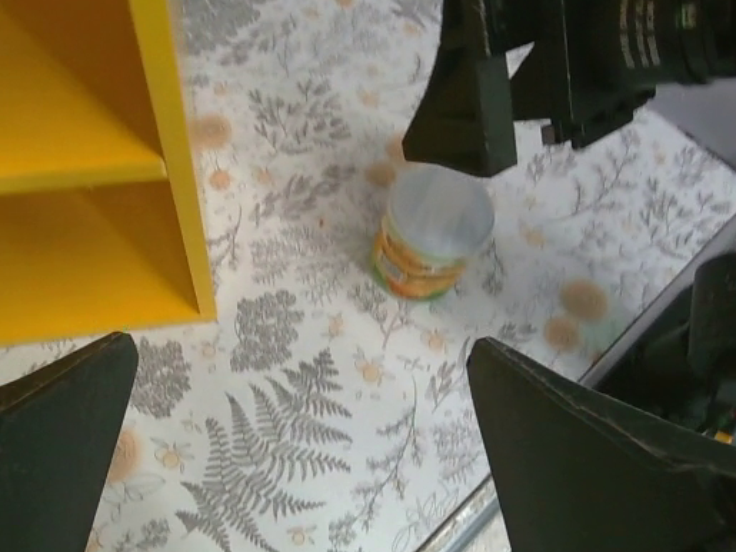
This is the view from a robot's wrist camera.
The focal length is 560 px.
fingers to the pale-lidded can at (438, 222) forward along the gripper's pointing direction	8 inches
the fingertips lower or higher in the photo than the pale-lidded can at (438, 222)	lower
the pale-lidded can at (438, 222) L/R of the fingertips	right
